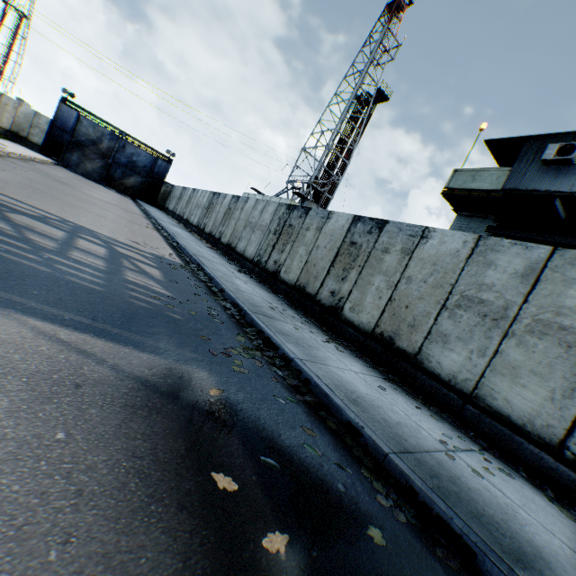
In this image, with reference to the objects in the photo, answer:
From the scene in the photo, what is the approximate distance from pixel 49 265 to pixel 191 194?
2433 cm

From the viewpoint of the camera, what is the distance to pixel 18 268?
3434 mm

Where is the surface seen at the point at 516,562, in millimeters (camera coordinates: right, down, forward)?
(1730, 2078, 2184)

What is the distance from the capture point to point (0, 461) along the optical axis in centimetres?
141

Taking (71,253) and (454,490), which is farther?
(71,253)

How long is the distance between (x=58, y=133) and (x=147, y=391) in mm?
38147

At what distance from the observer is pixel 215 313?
541 centimetres

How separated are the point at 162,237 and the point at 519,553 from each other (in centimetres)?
1340

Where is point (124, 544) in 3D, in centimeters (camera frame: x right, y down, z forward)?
(-75, 118, 132)

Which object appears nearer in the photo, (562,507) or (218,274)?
(562,507)

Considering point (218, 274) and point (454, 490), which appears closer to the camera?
point (454, 490)

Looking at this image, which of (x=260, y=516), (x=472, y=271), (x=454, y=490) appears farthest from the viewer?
(x=472, y=271)

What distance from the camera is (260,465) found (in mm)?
2195

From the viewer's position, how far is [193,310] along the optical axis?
4.98 metres

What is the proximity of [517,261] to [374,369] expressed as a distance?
10.9 ft

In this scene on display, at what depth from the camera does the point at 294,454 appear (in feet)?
8.27

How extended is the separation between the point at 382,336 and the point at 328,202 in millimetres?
32156

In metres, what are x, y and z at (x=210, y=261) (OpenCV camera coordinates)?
(-2.88, -0.98, 10.65)

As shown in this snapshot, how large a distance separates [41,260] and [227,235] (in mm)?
12562

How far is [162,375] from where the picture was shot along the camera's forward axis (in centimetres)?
272

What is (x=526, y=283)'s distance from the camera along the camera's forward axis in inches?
195

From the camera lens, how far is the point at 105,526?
53.3 inches

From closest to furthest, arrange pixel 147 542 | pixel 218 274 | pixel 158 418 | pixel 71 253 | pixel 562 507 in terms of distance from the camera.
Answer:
pixel 147 542, pixel 158 418, pixel 562 507, pixel 71 253, pixel 218 274
